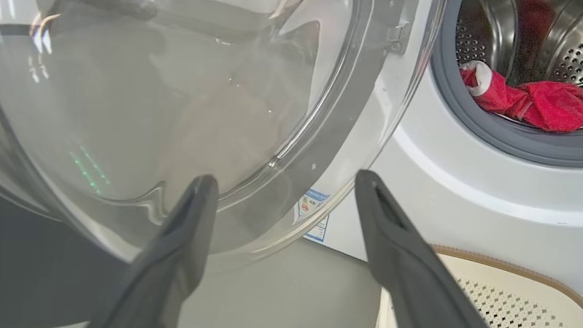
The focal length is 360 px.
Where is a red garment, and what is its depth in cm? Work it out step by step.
Pixel: (549, 104)
Endpoints: (529, 122), (539, 81)
Apparent span = sqrt((539 - 529)^2 + (122 - 81)^2) = 42 px
True span ≈ 5.4 cm
Depth = focal length * true span / apparent span = 360 * 5.4 / 42 = 46.3 cm
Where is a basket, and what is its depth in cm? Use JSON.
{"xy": [549, 327], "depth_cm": 47.8}
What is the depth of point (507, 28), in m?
0.665
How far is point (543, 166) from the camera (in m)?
0.431
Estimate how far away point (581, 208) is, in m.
0.432
